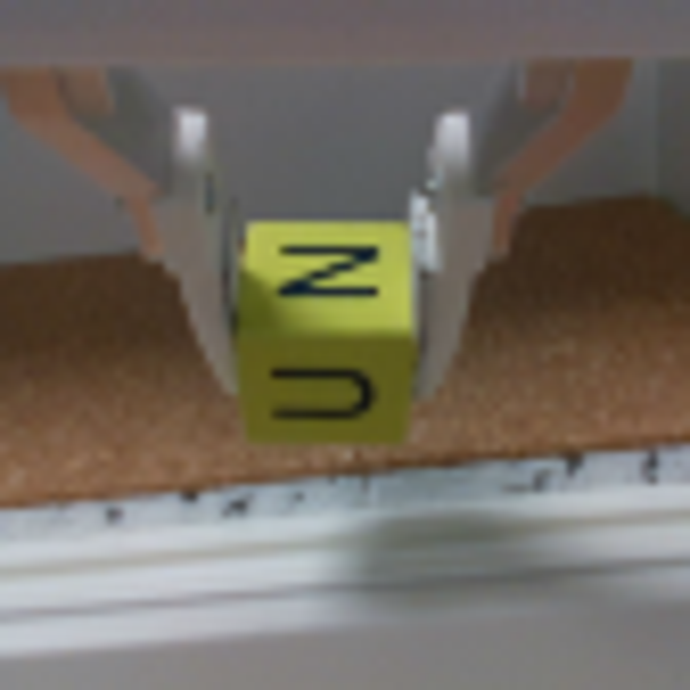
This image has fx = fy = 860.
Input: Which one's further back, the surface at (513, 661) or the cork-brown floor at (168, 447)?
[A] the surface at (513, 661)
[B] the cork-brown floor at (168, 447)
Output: B
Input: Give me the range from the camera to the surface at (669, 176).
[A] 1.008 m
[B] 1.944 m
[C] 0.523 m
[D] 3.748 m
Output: C
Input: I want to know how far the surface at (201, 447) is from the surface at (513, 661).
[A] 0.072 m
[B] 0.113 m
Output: B
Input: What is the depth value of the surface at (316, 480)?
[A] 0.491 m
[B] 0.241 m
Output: B
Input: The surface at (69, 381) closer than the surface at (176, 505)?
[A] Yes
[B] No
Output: B
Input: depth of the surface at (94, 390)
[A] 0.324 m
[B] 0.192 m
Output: A
